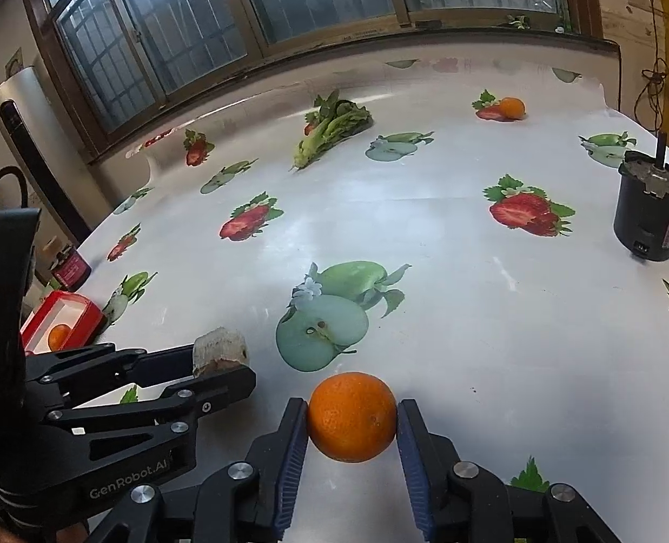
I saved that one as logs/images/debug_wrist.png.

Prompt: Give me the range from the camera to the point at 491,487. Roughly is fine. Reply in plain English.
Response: About 62 millimeters.

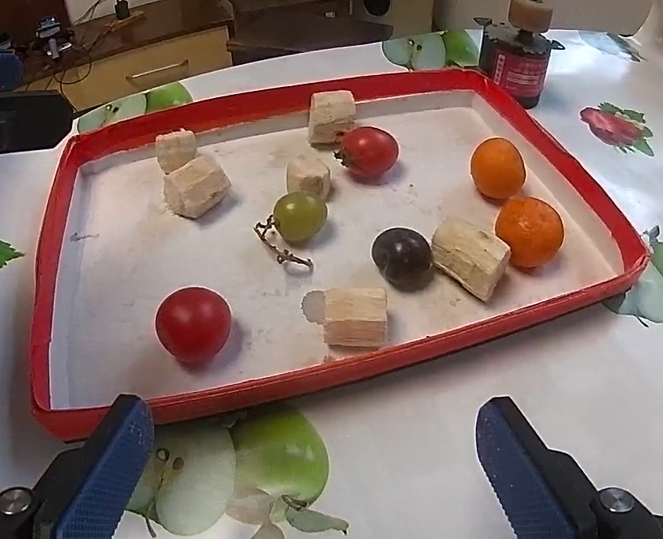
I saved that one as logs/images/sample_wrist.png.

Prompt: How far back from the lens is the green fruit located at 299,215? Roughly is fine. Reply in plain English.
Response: The camera is 241 millimeters from the green fruit located at 299,215.

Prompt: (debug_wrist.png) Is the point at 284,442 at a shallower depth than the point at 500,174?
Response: yes

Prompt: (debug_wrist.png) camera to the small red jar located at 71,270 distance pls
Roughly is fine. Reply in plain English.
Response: 400 millimeters.

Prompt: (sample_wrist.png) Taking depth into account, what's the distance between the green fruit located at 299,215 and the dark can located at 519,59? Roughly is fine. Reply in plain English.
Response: Close to 225 millimeters.

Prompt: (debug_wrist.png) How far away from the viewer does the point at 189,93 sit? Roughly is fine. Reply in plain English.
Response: Its depth is about 1433 millimeters.

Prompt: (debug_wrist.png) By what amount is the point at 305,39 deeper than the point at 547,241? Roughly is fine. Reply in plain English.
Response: Roughly 938 millimeters.

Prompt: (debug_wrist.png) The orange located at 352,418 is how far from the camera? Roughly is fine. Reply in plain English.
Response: Approximately 105 millimeters.

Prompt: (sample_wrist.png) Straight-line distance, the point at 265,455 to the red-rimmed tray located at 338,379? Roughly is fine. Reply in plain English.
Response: Roughly 43 millimeters.

